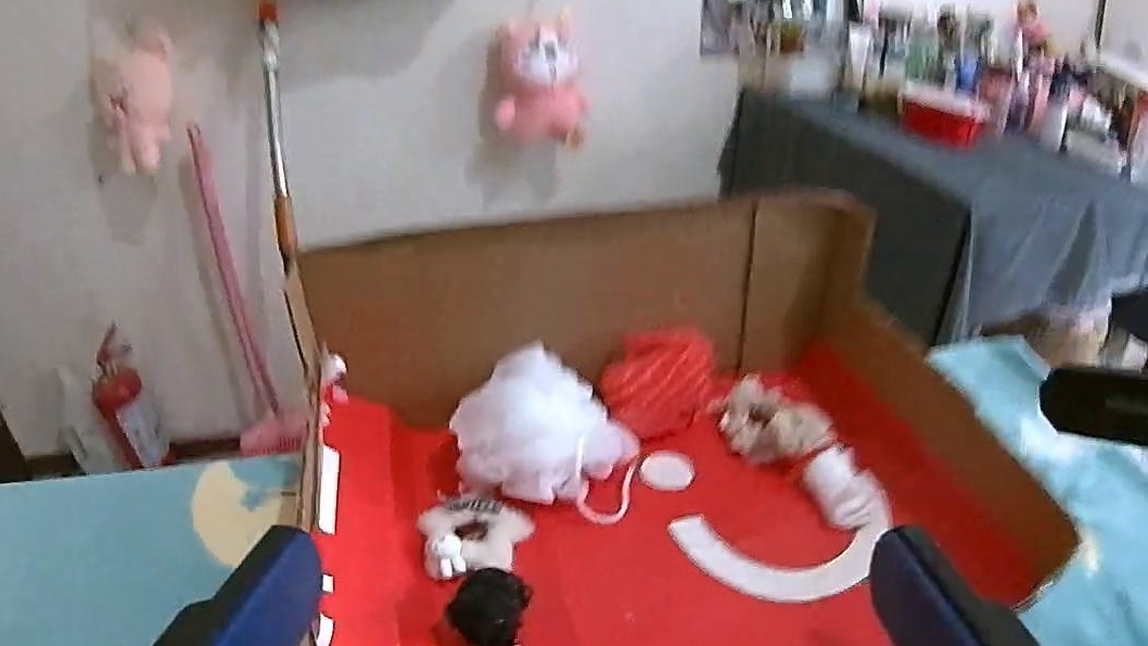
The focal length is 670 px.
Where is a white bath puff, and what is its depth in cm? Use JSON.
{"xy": [534, 423], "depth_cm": 35.0}
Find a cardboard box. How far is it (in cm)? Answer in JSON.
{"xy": [594, 266], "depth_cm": 40.4}
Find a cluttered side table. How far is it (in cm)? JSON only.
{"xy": [1028, 195], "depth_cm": 80.5}
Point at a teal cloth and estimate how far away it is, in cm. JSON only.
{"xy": [51, 565], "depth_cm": 30.6}
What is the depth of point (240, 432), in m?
1.402
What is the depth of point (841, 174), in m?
1.007
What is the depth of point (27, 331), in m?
1.115
